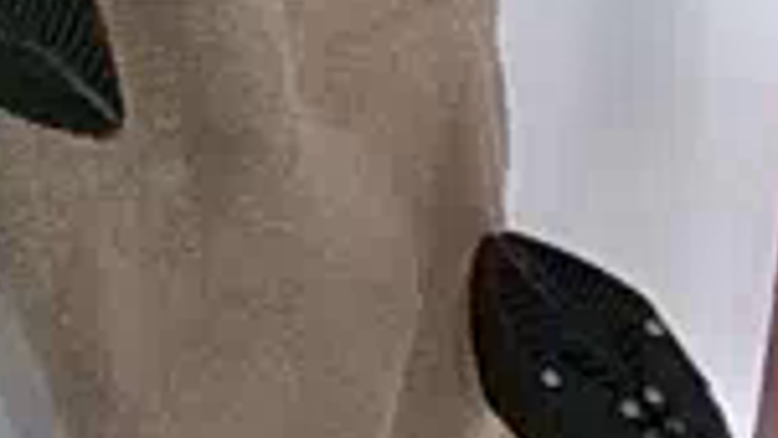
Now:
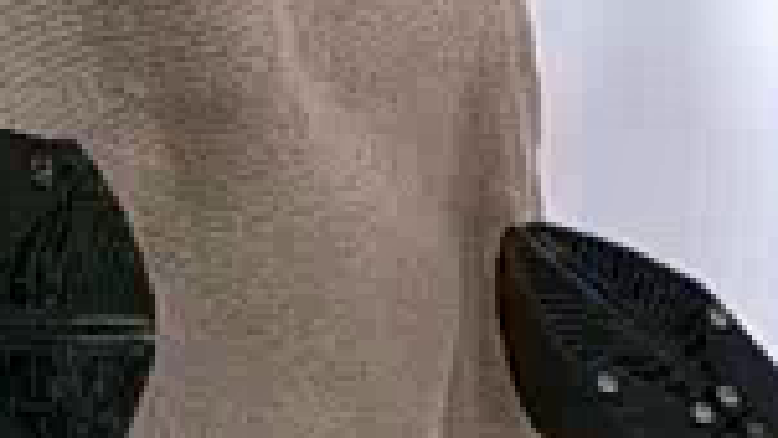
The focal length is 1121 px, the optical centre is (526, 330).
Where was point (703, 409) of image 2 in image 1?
[631, 405]
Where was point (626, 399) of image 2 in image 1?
[566, 392]
